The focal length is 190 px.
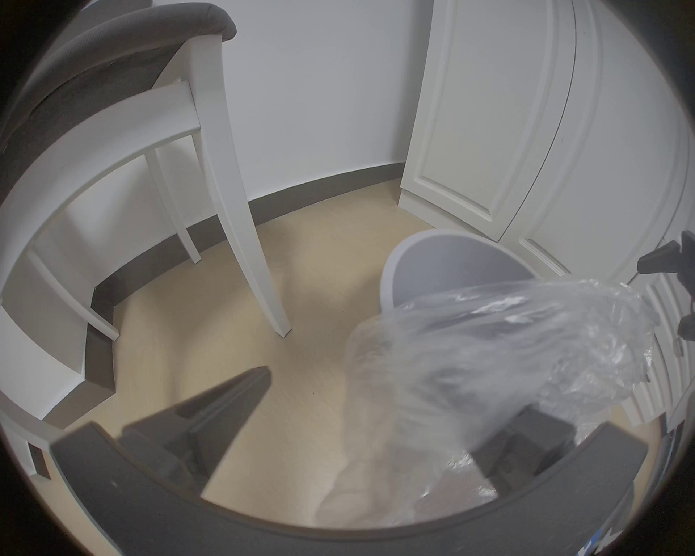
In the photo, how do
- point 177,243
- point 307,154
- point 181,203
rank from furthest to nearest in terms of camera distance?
point 307,154 → point 177,243 → point 181,203

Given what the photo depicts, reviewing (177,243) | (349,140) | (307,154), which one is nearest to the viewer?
(177,243)

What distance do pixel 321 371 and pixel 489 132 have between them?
0.699 m

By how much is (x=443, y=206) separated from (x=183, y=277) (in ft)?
2.745

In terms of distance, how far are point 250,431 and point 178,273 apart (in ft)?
1.547

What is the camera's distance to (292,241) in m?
0.546

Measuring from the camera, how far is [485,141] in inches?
14.15

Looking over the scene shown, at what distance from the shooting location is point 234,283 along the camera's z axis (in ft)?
1.404

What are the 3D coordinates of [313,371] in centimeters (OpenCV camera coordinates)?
(-6.1, 16.8, 31.4)

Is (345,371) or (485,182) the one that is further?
(485,182)

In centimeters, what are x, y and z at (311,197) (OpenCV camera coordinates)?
(-13.6, -31.1, 67.3)

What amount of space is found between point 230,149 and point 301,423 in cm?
36.8

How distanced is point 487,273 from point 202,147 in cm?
34.3

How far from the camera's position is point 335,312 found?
398 mm

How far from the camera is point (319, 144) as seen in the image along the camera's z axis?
54.6 cm

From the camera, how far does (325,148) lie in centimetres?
57.2

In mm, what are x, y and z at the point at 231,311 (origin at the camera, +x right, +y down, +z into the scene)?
(-261, 74, 376)

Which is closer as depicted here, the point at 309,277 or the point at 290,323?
the point at 290,323

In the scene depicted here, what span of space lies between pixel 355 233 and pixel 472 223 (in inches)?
15.16

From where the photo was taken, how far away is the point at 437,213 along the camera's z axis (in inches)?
23.97

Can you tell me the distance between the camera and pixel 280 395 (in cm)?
28.0

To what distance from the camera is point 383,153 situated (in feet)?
2.520

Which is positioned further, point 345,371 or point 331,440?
point 345,371
